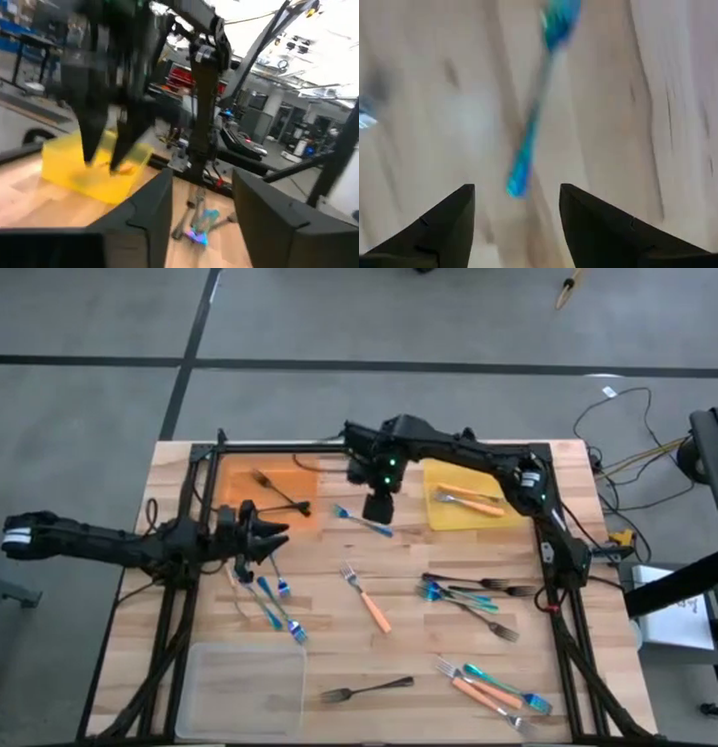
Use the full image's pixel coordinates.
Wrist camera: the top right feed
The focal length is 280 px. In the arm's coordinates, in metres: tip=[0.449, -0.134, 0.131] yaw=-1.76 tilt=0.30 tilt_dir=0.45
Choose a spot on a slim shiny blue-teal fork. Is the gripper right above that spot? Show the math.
Slim shiny blue-teal fork: at (523, 156)
Spot straight below the gripper: (538, 156)
Offset right in the picture ≈ -0.013 m
Offset up in the picture ≈ -0.001 m
Picture right, in the arm's axes = (cos(yaw), sin(yaw)) = (cos(-1.76), sin(-1.76)) = (-0.188, -0.982)
Picture up, in the arm's axes = (-sin(yaw), cos(yaw)) = (0.982, -0.188)
Move = offset right × picture right + offset up × picture up = -0.013 × (-0.188, -0.982) + (-0.001) × (0.982, -0.188) = (0.001, 0.013) m
Goal = tip + move = (0.449, -0.134) + (0.001, 0.013) = (0.450, -0.121) m
Distance to move = √(0.001² + 0.013²) = 0.013 m
Lined up (within 0.02 m)? 0.013 < 0.02, so yes
